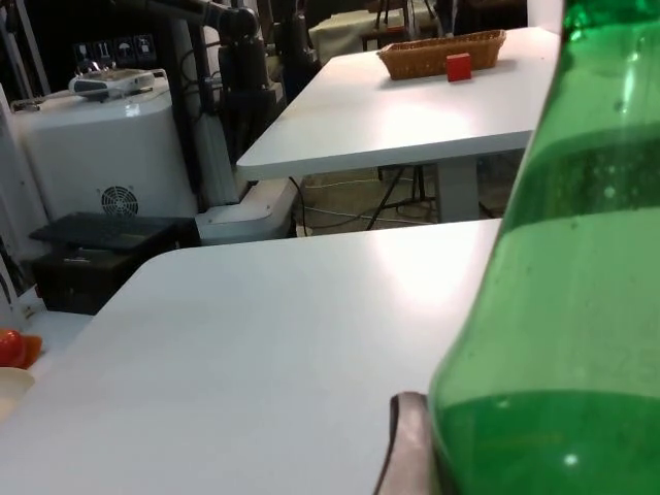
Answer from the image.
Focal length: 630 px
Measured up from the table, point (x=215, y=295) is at 0.000 meters.
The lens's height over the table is 0.231 meters.
